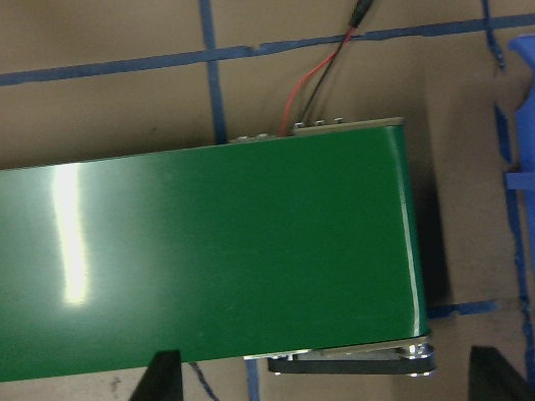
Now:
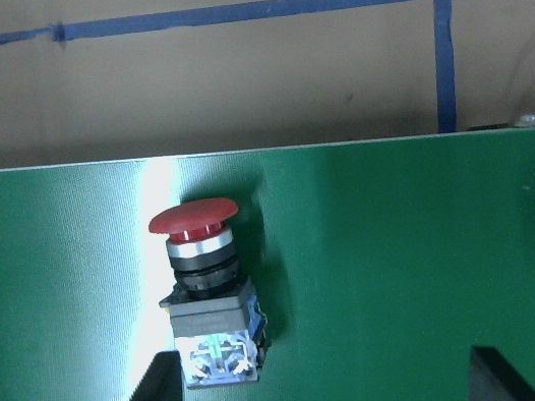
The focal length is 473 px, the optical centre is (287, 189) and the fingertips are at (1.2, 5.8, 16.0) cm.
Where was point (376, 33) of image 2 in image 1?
[169, 85]
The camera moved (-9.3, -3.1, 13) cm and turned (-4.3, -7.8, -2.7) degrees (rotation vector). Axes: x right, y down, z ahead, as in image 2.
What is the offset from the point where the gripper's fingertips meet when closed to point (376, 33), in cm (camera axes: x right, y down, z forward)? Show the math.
In image 1: (169, 85)
Lens distortion: small
Corrected for the turn = (169, 85) rotated by (4.3, 7.8, 2.7) degrees = (240, 46)
Shift in x = 240 - 376 = -136 px
Pixels from centre = 240 - 287 = -47 px
Depth = (focal length * move right - pixels from centre * move ahead) / shift = (473 * (-9.3) - (-47) * 13) / (-136) = (-4398.9 - (-611)) / (-136) = -3787.9 / (-136) = 27.9 cm
Right of the camera = (x - centre x) * depth / focal length = (376 - 287) * 27.9 / 473 = 5.2 cm
Down from the camera = (y - centre y) * depth / focal length = (33 - 189) * 27.9 / 473 = -9.2 cm
Offset = (right, down, depth) - fingertips = (5.2, -9.2, 27.9) - (1.2, 5.8, 16.0) = (4.0, -15.0, 11.9) cm
If I closed now, would that point be between the fingertips? no
